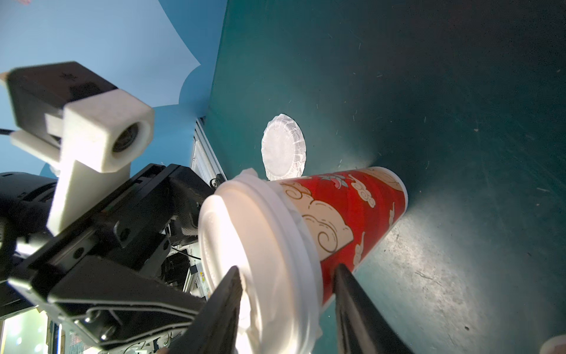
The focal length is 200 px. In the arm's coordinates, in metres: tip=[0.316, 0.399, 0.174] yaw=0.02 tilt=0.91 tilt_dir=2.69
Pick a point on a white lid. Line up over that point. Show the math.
White lid: pixel (284, 146)
Going straight down, the gripper lands at: (396, 214)
Gap right in the image ≈ -0.179 m
Gap up in the image ≈ 0.059 m
Image right, in the arm's axes = (cos(yaw), sin(yaw)) = (cos(0.02), sin(0.02)) = (1.000, 0.020)
Image up, in the arm's axes = (-sin(yaw), cos(yaw)) = (-0.020, 1.000)
Move = gap right × image right + gap up × image up = -0.179 × (1.000, 0.020) + 0.059 × (-0.020, 1.000) = (-0.180, 0.055) m
Target = tip + move = (0.316, 0.399) + (-0.180, 0.055) = (0.136, 0.454) m
Distance to move = √((-0.180)² + 0.055²) = 0.188 m
Lined up to begin with (within 0.02 m)? 0.188 ≥ 0.02, so no
